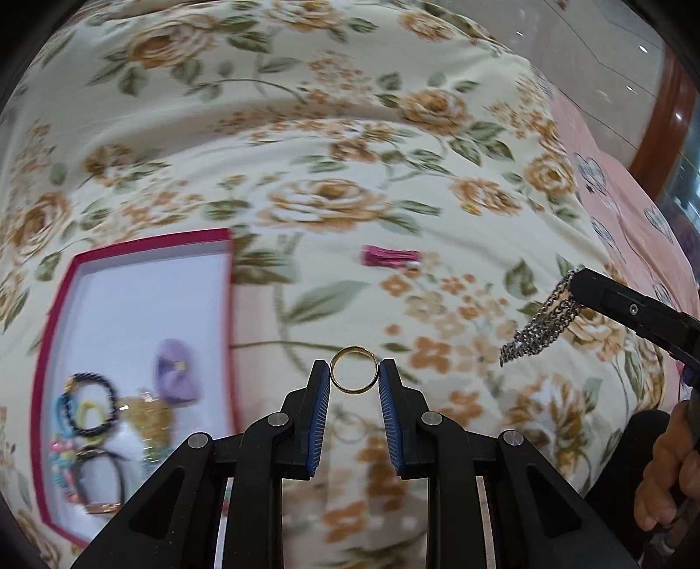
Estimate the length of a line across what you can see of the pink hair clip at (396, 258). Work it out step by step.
Physical size ≈ 6.2 cm
Edge pixels: (361, 254), (421, 262)
Apparent size = √((421 − 361)² + (262 − 254)²) = 61 px
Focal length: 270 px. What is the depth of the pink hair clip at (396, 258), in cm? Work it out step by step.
Distance = focal length × physical size / apparent size = 270 × 6.2 / 61 = 27.4 cm
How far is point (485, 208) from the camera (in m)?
0.370
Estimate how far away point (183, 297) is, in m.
0.210
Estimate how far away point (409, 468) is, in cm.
6.4
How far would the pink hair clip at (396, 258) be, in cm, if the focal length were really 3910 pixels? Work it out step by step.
Distance = focal length × physical size / apparent size = 3910 × 6.2 / 61 = 397.4 cm
